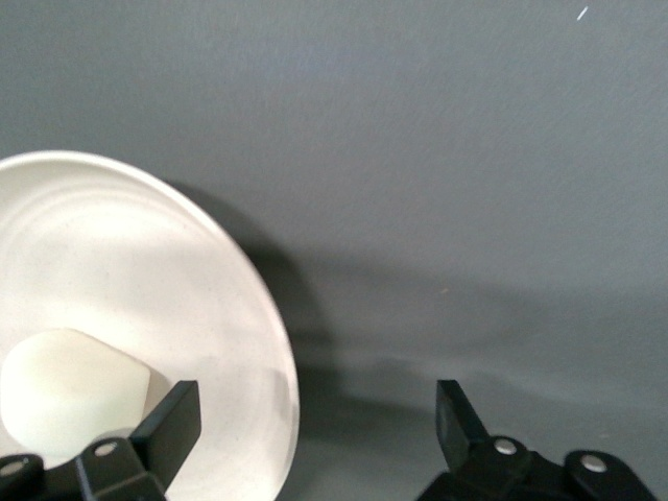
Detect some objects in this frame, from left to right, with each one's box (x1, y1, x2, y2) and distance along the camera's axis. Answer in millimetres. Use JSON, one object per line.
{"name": "white block", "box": [0, 329, 150, 457], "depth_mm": 201}
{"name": "white bowl", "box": [0, 151, 299, 501], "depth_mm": 196}

